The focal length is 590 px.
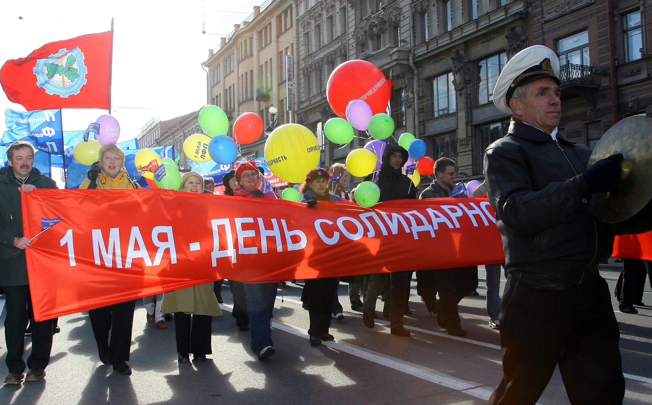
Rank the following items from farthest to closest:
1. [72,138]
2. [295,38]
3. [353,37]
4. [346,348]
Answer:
1. [295,38]
2. [353,37]
3. [72,138]
4. [346,348]

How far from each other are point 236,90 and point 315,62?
1579 cm

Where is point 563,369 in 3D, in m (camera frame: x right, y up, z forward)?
(0.96, -0.67, 2.38)

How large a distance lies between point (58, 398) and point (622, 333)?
210 inches

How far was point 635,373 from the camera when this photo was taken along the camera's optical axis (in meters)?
4.59

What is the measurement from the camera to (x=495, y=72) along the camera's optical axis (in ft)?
84.2

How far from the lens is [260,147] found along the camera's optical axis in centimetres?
4703

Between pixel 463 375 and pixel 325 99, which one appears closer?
pixel 463 375

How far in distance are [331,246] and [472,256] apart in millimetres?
1565

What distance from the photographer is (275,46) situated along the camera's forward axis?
4705 centimetres

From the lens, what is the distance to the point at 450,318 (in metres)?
6.39

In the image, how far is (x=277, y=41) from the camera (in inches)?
1832

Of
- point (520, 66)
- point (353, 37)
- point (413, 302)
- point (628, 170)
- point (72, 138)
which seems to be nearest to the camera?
point (628, 170)

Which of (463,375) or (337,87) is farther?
(337,87)

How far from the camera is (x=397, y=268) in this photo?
5.88m

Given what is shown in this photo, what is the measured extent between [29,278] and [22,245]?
27cm

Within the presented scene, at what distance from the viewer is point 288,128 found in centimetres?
840

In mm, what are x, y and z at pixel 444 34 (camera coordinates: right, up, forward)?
(5654, 8020, 28197)

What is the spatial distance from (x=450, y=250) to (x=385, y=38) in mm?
28949

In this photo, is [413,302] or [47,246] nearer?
[47,246]

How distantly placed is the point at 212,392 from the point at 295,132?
4.55 meters

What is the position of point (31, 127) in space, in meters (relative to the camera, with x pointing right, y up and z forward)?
(-5.50, 1.41, 11.07)

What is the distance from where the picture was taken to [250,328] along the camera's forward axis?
6438 millimetres
